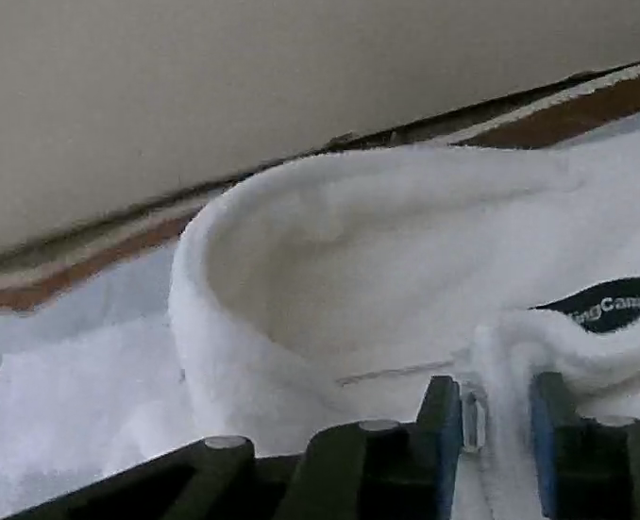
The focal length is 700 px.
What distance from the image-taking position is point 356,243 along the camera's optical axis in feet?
0.65

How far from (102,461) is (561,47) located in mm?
227

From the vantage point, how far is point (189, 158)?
0.30 m

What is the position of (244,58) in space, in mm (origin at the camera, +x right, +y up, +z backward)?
(-30, 73, -251)

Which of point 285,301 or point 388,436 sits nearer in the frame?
point 388,436

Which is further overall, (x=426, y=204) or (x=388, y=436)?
(x=426, y=204)

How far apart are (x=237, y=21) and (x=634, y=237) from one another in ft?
0.50

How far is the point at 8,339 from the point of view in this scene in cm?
34.8

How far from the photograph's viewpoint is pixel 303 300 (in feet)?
0.65

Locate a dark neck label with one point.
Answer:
(607, 305)

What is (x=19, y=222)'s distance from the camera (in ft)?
1.19

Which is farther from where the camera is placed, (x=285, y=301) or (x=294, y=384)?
(x=285, y=301)

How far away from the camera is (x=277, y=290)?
0.20m

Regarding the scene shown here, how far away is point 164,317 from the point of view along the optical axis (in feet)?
0.95

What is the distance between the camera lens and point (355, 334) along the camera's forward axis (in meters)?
0.19

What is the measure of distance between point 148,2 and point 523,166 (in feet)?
0.48

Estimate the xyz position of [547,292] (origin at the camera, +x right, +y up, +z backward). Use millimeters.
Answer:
(60, -9, -178)

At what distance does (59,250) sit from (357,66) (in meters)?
0.21
